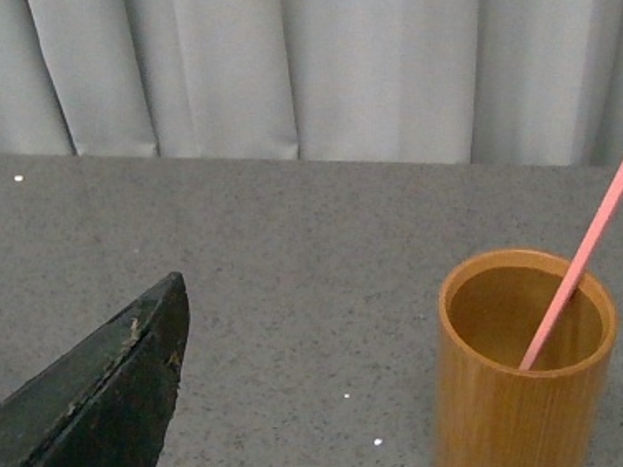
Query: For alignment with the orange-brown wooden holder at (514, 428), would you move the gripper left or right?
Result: right
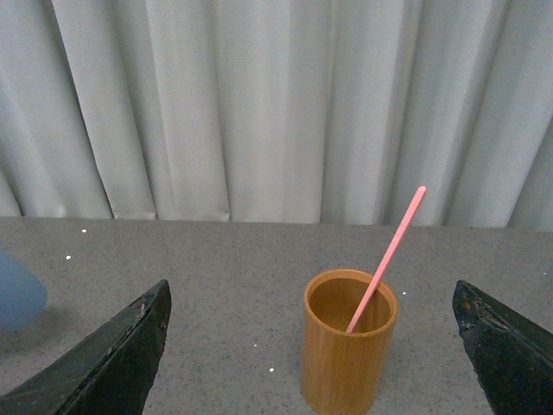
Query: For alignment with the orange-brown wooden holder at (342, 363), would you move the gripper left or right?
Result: right
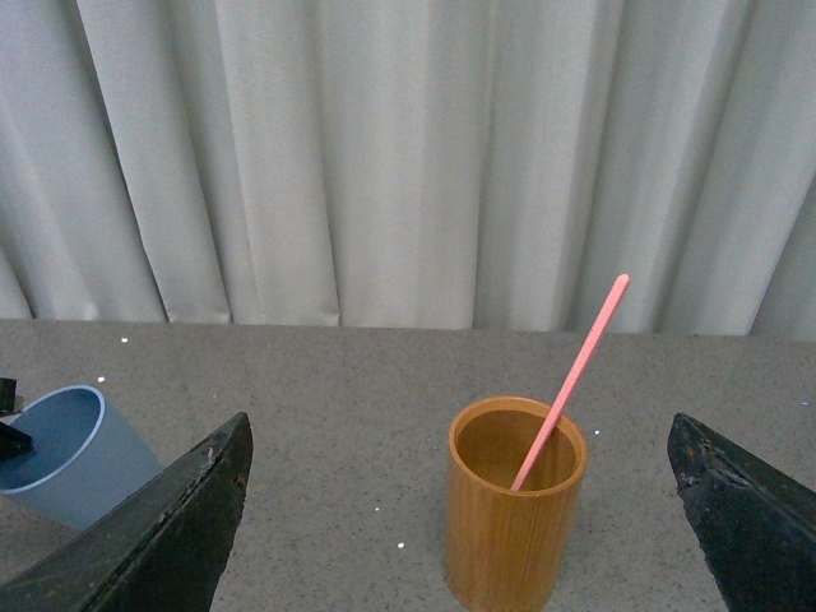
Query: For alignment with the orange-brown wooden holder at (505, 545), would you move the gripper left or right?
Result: right
